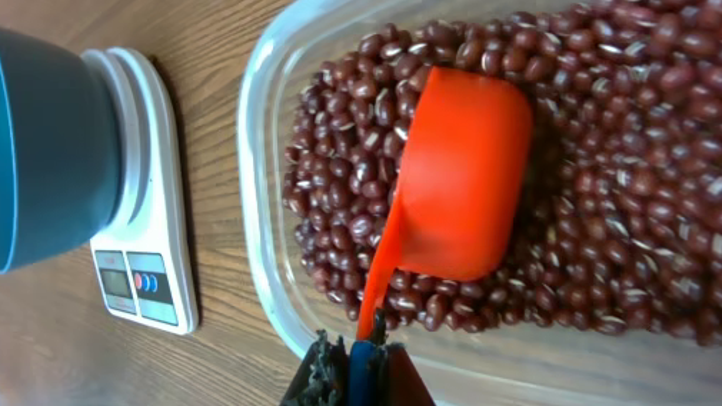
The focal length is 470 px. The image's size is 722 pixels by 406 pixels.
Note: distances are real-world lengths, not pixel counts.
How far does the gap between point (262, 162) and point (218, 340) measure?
0.215m

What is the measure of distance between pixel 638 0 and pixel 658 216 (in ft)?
0.175

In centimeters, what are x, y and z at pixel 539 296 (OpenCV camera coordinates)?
(4.9, 2.5, 12.5)

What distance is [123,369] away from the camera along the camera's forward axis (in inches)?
18.10

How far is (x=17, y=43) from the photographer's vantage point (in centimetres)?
27.9

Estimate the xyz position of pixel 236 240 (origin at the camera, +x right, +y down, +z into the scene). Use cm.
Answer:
(-8.1, 2.5, 30.4)

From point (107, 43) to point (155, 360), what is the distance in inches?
11.39

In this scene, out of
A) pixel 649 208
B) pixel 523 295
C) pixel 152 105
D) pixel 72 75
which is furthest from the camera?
pixel 152 105

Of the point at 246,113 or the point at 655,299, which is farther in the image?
the point at 246,113

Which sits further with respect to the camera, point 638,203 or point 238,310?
point 238,310

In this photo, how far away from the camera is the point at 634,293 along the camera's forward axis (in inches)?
4.38

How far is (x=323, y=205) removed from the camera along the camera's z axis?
15.0cm

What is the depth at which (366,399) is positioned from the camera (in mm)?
73

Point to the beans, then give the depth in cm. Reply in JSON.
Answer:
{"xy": [662, 200], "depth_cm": 10.6}

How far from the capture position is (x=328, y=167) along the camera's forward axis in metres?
0.149

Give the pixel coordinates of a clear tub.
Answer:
(255, 229)

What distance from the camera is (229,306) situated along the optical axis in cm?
31.7

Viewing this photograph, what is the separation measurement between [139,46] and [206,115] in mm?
121

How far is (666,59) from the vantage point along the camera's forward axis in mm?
109
